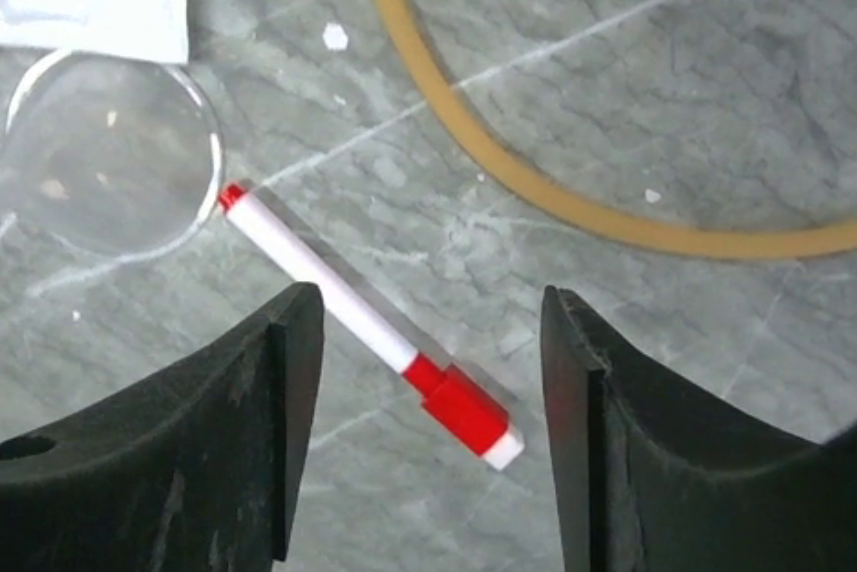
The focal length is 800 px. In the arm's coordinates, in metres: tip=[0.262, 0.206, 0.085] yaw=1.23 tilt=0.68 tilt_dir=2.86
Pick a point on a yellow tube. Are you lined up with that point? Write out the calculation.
Yellow tube: at (591, 216)
Going straight down, the gripper lands at: (456, 219)
Offset right in the image ≈ 0.038 m
Offset up in the image ≈ 0.002 m
Image right, in the arm's axes = (cos(yaw), sin(yaw)) = (cos(1.23), sin(1.23)) = (0.334, 0.942)
Image up, in the arm's axes = (-sin(yaw), cos(yaw)) = (-0.942, 0.334)
Move = offset right · image right + offset up · image up = 0.038 · (0.334, 0.942) + 0.002 · (-0.942, 0.334) = (0.011, 0.036) m
Target = tip + move = (0.262, 0.206) + (0.011, 0.036) = (0.273, 0.242) m
Length of the move = √(0.011² + 0.036²) = 0.038 m
Lined up (within 0.02 m)? 0.038 ≥ 0.02, so no
